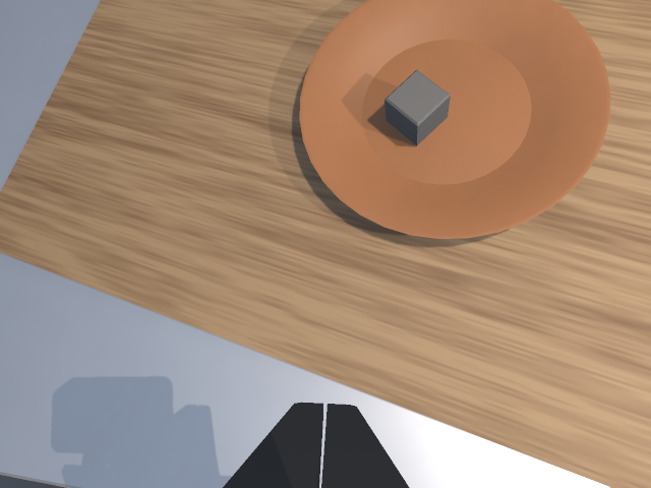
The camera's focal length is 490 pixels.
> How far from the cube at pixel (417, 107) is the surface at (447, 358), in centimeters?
17.5 cm
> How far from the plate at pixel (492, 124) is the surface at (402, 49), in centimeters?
9.8 cm
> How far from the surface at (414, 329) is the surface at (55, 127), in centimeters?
36.7 cm
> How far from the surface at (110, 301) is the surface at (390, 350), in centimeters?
22.5 cm
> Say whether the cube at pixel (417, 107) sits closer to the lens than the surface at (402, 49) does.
yep
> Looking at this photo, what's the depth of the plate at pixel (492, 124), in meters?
0.368 m
